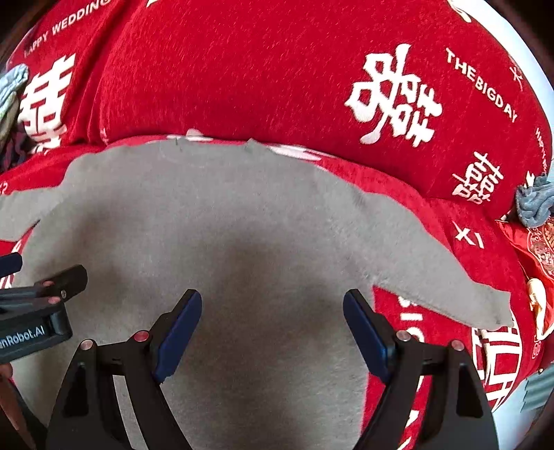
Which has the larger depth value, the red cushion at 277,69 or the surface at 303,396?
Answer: The red cushion at 277,69.
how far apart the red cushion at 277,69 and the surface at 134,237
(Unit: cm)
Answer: Around 29.4 centimeters.
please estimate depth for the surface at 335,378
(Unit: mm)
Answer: Around 130 millimeters.
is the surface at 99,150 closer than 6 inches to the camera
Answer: No.
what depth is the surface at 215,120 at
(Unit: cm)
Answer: Around 31.5 centimeters.
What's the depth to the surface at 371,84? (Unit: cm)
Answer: Around 24.3 centimeters.
